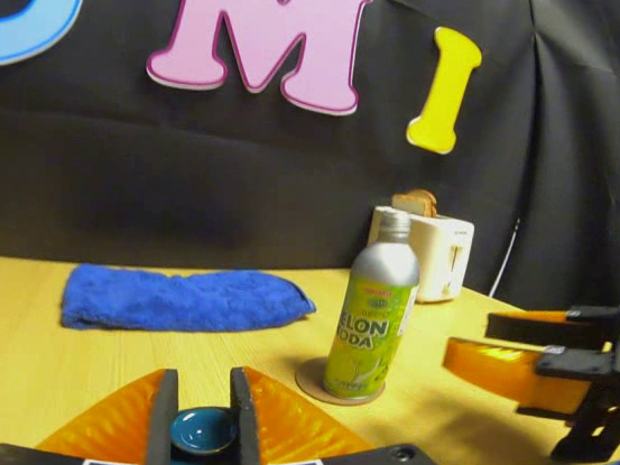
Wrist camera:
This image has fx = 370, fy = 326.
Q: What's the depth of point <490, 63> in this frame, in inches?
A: 29.6 inches
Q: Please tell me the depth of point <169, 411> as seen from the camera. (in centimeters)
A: 10.5 centimeters
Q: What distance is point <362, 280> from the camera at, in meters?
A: 0.289 meters
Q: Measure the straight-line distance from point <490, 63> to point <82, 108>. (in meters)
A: 0.937 meters
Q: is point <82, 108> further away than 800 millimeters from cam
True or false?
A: false
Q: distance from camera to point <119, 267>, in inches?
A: 20.8 inches
